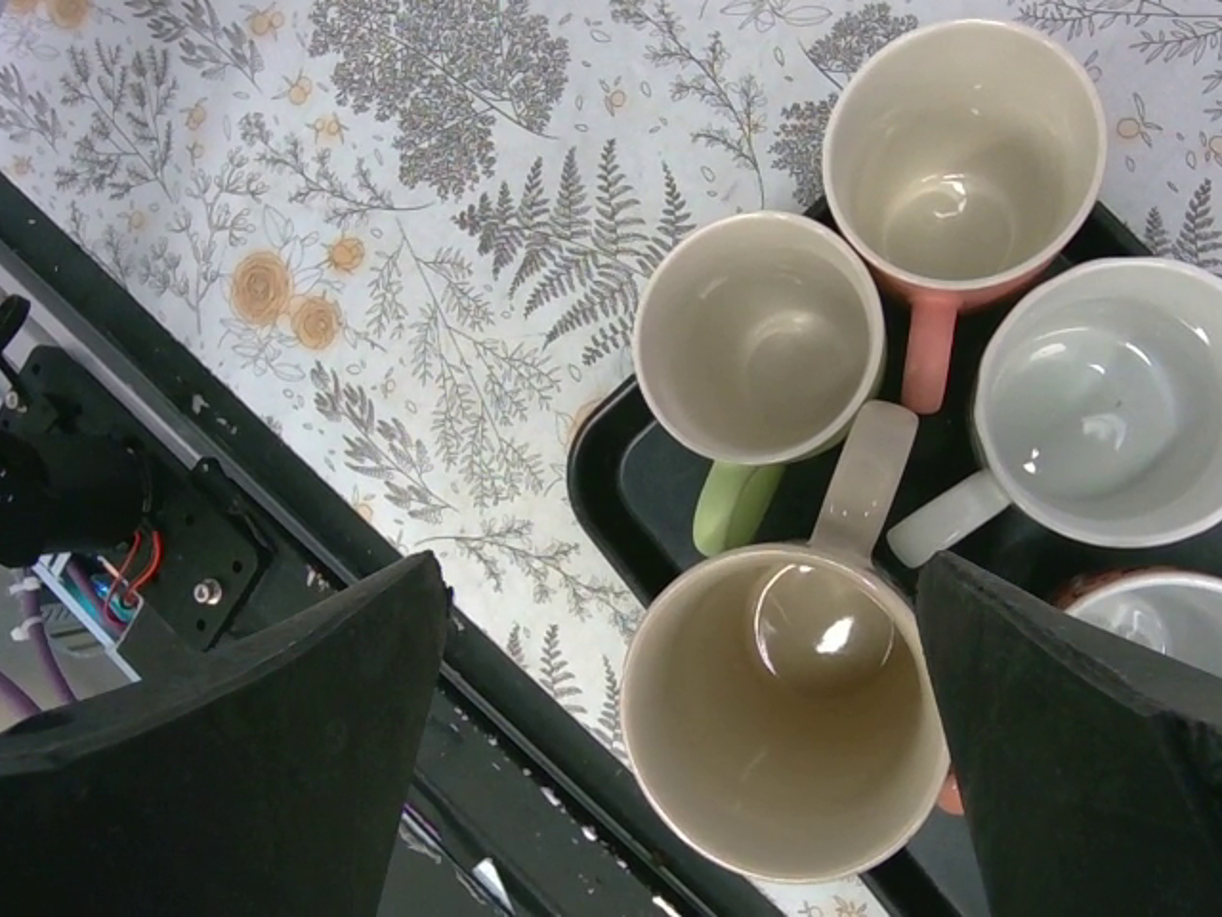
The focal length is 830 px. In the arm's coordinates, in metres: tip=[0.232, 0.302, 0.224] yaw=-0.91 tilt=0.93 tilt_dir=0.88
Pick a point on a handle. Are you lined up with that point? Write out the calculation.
Handle: pixel (959, 511)
Where the gripper would land if lowered vertically: (764, 541)
Gap right in the image ≈ 0.053 m
Gap up in the image ≈ 0.007 m
Image right, in the arm's axes = (cos(yaw), sin(yaw)) = (cos(-0.91), sin(-0.91)) = (0.614, -0.790)
Image up, in the arm's axes = (-sin(yaw), cos(yaw)) = (0.790, 0.614)
Move = gap right × image right + gap up × image up = 0.053 × (0.614, -0.790) + 0.007 × (0.790, 0.614) = (0.038, -0.038) m
Target = tip + move = (0.232, 0.302) + (0.038, -0.038) = (0.270, 0.264) m
Length of the move = √(0.038² + (-0.038)²) = 0.054 m
Lined up (within 0.02 m)? 0.054 ≥ 0.02, so no
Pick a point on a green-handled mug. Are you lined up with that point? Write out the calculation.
Green-handled mug: pixel (757, 339)
Where the gripper would land if lowered vertically: (764, 541)
Gap right in the image ≈ -0.028 m
Gap up in the image ≈ 0.078 m
Image right, in the arm's axes = (cos(yaw), sin(yaw)) = (cos(-0.91), sin(-0.91)) = (0.614, -0.790)
Image up, in the arm's axes = (-sin(yaw), cos(yaw)) = (0.790, 0.614)
Move = gap right × image right + gap up × image up = -0.028 × (0.614, -0.790) + 0.078 × (0.790, 0.614) = (0.044, 0.070) m
Target = tip + move = (0.232, 0.302) + (0.044, 0.070) = (0.276, 0.372) m
Length of the move = √(0.044² + 0.070²) = 0.083 m
Lined up (within 0.02 m)? 0.083 ≥ 0.02, so no
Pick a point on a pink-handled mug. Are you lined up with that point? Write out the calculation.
Pink-handled mug: pixel (965, 144)
Where the gripper would land if lowered vertically: (764, 541)
Gap right in the image ≈ 0.058 m
Gap up in the image ≈ 0.145 m
Image right, in the arm's axes = (cos(yaw), sin(yaw)) = (cos(-0.91), sin(-0.91)) = (0.614, -0.790)
Image up, in the arm's axes = (-sin(yaw), cos(yaw)) = (0.790, 0.614)
Move = gap right × image right + gap up × image up = 0.058 × (0.614, -0.790) + 0.145 × (0.790, 0.614) = (0.150, 0.043) m
Target = tip + move = (0.232, 0.302) + (0.150, 0.043) = (0.382, 0.345) m
Length of the move = √(0.150² + 0.043²) = 0.156 m
Lined up (within 0.02 m)? 0.156 ≥ 0.02, so no
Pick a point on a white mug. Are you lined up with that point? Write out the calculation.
White mug: pixel (1133, 396)
Where the gripper would land if lowered vertically: (764, 541)
Gap right in the image ≈ 0.120 m
Gap up in the image ≈ 0.050 m
Image right, in the arm's axes = (cos(yaw), sin(yaw)) = (cos(-0.91), sin(-0.91)) = (0.614, -0.790)
Image up, in the arm's axes = (-sin(yaw), cos(yaw)) = (0.790, 0.614)
Move = gap right × image right + gap up × image up = 0.120 × (0.614, -0.790) + 0.050 × (0.790, 0.614) = (0.113, -0.064) m
Target = tip + move = (0.232, 0.302) + (0.113, -0.064) = (0.345, 0.238) m
Length of the move = √(0.113² + (-0.064)²) = 0.130 m
Lined up (within 0.02 m)? 0.130 ≥ 0.02, so no
